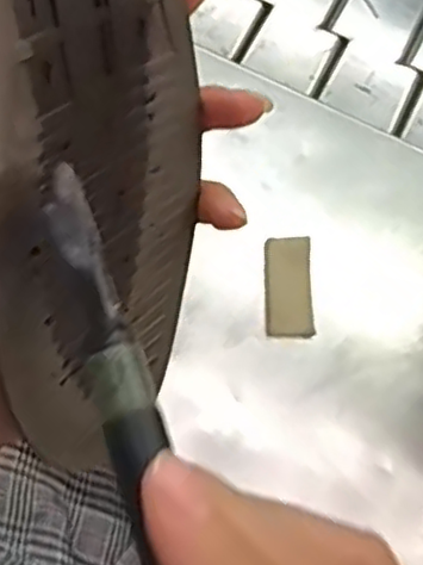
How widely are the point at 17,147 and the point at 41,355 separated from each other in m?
0.066

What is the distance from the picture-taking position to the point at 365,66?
1.835 feet

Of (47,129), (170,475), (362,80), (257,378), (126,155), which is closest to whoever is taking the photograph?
(170,475)

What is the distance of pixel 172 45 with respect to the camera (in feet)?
0.677

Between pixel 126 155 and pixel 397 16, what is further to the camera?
pixel 397 16

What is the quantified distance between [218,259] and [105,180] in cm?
25.9

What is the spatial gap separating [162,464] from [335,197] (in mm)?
351

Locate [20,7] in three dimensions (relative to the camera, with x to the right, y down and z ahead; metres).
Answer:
(-0.045, -0.065, 0.165)

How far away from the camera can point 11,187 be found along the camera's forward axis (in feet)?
0.591

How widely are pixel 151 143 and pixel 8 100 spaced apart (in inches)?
2.29

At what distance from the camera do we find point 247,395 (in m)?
0.456

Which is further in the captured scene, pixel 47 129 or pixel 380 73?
pixel 380 73

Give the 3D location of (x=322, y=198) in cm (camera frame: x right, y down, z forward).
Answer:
(7.0, -5.5, 48.5)

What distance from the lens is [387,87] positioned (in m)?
0.557

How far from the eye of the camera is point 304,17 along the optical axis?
1.859 ft

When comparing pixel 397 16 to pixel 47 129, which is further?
pixel 397 16

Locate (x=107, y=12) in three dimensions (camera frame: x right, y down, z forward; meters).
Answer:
(-0.027, -0.070, 0.185)

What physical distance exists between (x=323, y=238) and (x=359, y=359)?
0.073 m

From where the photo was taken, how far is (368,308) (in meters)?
0.469

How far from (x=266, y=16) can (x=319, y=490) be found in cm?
33.9

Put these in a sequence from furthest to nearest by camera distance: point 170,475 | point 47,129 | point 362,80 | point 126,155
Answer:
point 362,80 > point 126,155 > point 47,129 > point 170,475

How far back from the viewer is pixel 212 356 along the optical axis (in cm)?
45.7

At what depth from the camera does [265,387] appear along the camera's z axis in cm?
45.8
